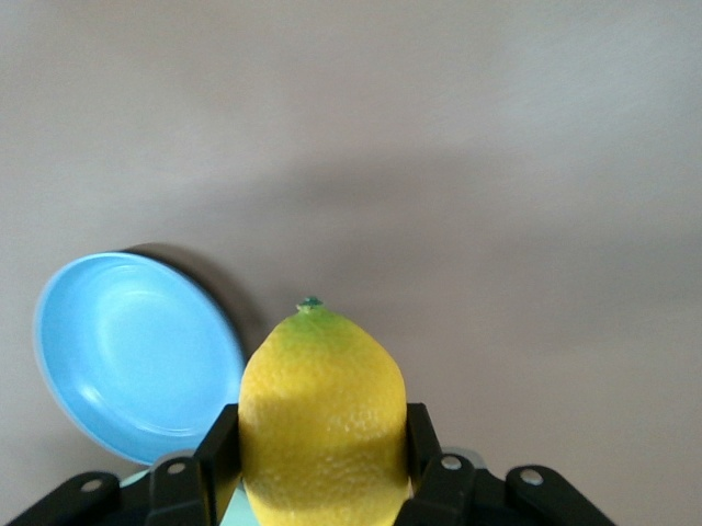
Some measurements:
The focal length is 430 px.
<question>Give me the range from the camera to point (647, 262).
[A] 25.9cm
[B] 12.8cm</question>
<answer>[A] 25.9cm</answer>
<question>I'd like to know how much farther the blue plate located at (122, 352) is than point (555, 328) from where the camera is.
[A] 4.9cm
[B] 8.3cm</question>
<answer>[B] 8.3cm</answer>
<question>Determine the distance from the blue plate located at (122, 352) to point (170, 483).
[A] 30.5cm
[B] 61.8cm</question>
<answer>[A] 30.5cm</answer>
<question>What's the camera depth reading for the yellow lemon located at (323, 406)?
[A] 12.0cm
[B] 26.1cm
[C] 5.5cm
[D] 56.8cm</question>
<answer>[A] 12.0cm</answer>
<question>Could you work out the distance between point (482, 99) and the yellow lemon located at (323, 406)?
[A] 68.2cm
[B] 38.2cm
[C] 21.4cm
[D] 12.0cm</question>
<answer>[C] 21.4cm</answer>
